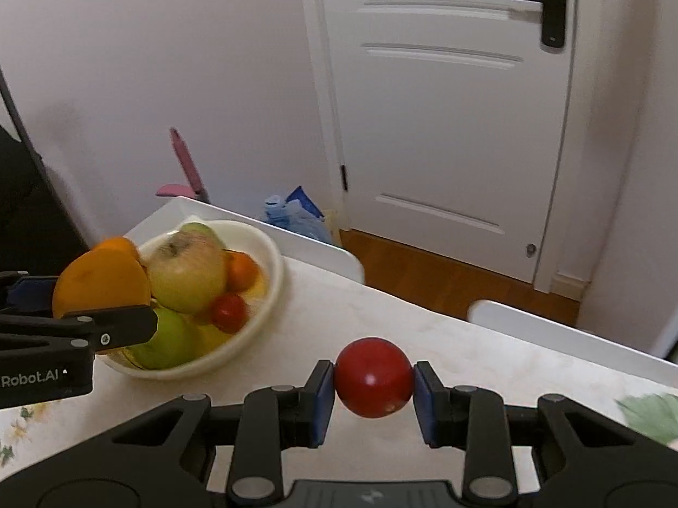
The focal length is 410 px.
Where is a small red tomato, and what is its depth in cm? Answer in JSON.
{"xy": [374, 385], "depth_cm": 13.3}
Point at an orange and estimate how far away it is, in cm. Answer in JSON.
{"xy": [101, 280], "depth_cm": 16.8}
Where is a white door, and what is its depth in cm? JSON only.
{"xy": [451, 104], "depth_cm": 109.6}
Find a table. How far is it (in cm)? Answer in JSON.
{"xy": [473, 343], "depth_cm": 31.7}
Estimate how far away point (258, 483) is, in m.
0.059
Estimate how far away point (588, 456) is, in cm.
6.1
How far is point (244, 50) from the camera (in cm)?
97.2
